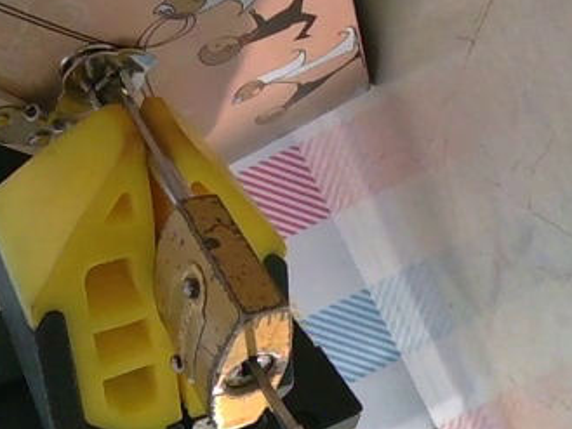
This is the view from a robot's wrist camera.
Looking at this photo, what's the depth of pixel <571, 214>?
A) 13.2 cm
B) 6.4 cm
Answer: A)
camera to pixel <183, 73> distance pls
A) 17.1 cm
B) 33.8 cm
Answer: A)
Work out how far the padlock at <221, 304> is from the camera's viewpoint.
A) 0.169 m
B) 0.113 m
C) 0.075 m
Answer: B)
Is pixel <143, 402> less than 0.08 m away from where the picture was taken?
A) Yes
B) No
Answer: B)
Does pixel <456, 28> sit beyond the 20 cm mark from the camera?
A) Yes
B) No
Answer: B)
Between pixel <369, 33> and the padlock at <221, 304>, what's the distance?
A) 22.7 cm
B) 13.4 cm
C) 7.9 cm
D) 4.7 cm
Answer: B)
